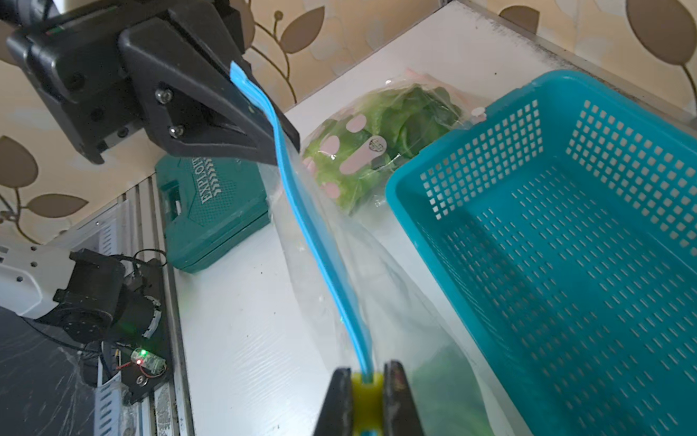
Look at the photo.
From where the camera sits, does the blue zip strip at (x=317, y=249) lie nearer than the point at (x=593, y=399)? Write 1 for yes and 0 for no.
1
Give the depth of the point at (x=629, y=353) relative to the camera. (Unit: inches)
13.2in
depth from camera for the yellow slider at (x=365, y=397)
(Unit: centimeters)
9.0cm
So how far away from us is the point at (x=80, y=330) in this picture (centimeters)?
46.4cm
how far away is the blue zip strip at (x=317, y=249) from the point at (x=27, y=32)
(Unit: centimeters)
15.7cm
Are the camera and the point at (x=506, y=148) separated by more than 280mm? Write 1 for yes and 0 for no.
1
